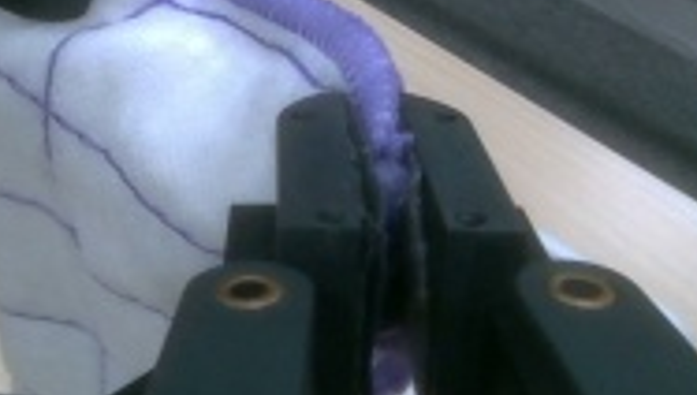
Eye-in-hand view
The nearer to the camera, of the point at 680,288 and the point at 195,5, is the point at 195,5.
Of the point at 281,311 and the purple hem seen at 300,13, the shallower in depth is the point at 281,311.
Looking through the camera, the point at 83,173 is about 0.141m away.
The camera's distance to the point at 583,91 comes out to 1.506m.
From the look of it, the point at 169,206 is 0.129m from the camera.
